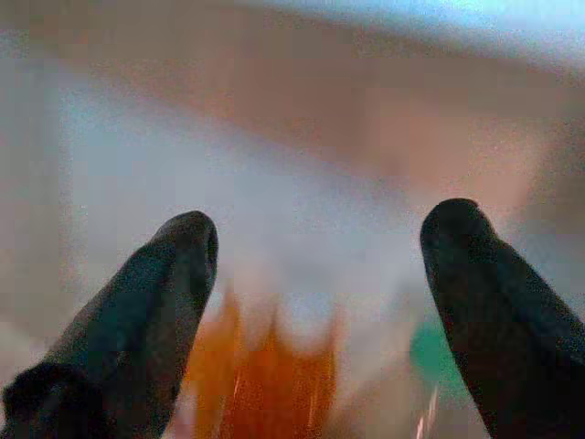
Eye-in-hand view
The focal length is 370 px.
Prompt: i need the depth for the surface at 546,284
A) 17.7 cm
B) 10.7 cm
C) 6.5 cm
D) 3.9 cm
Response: C

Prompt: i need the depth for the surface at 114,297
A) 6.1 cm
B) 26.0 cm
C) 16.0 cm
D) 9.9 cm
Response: A

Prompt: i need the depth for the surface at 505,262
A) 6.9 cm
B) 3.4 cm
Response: A

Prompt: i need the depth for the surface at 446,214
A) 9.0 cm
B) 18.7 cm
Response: A

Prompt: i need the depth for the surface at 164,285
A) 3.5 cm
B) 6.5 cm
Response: B

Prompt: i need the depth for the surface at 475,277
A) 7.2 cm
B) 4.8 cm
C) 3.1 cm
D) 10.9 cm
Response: A

